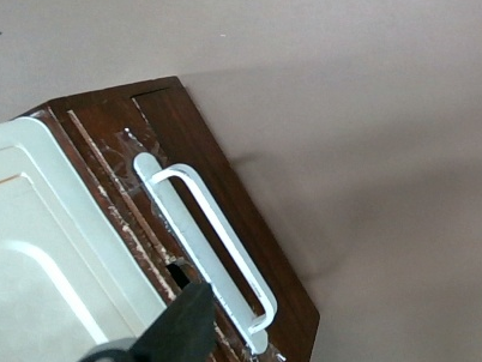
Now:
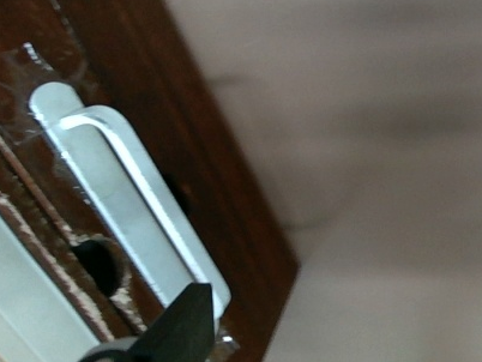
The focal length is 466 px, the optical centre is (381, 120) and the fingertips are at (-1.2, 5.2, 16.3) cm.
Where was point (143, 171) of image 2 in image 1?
[214, 209]
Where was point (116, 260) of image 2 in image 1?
[194, 278]
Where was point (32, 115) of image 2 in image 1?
[136, 173]
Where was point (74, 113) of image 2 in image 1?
[161, 171]
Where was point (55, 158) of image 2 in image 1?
[151, 202]
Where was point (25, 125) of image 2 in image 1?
[133, 179]
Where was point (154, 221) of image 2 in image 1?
[221, 250]
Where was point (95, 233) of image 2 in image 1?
[179, 256]
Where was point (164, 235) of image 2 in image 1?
[231, 261]
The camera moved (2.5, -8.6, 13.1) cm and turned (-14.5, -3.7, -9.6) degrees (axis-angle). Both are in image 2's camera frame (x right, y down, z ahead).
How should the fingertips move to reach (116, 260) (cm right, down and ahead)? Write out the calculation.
Match in image 1: (194, 278)
Lens distortion: small
With the camera's turn undone = (194, 278) rotated by (14.5, 3.7, 9.6) degrees = (223, 125)
Disparity in y = 125 - 260 = -135 px
Pixels from centre = 125 - 120 = 5 px
Depth = (focal length × move down - pixels from centre × move ahead) / disparity = (466 × (-8.6) - 5 × 13.1) / (-135) = (-4007.6 - 65.5) / (-135) = -4073.1 / (-135) = 30.2 cm
Right of the camera ≈ -17.3 cm
Down from the camera ≈ 9.2 cm
Offset = (right, down, depth) - fingertips = (-17.3, 9.2, 30.2) - (-1.2, 5.2, 16.3) = (-16.1, 4.0, 13.9) cm
Between the fingers? no
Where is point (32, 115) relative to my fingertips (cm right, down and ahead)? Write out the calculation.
Match in image 1: (136, 173)
Lens distortion: small
With the camera's turn undone = (136, 173) rotated by (14.5, 3.7, 9.6) degrees = (175, 16)
Disparity in x = 175 - 32 = 143 px
Pixels from centre = 175 - 381 = -206 px
Depth = (focal length × move right - pixels from centre × move ahead) / disparity = (466 × 2.5 - (-206) × 13.1) / 143 = (1165 - (-2698.6)) / 143 = 3863.6 / 143 = 27.0 cm
Right of the camera ≈ -20.4 cm
Down from the camera ≈ -0.3 cm
Offset = (right, down, depth) - fingertips = (-20.4, -0.3, 27.0) - (-1.2, 5.2, 16.3) = (-19.2, -5.5, 10.7) cm
Between the fingers? no
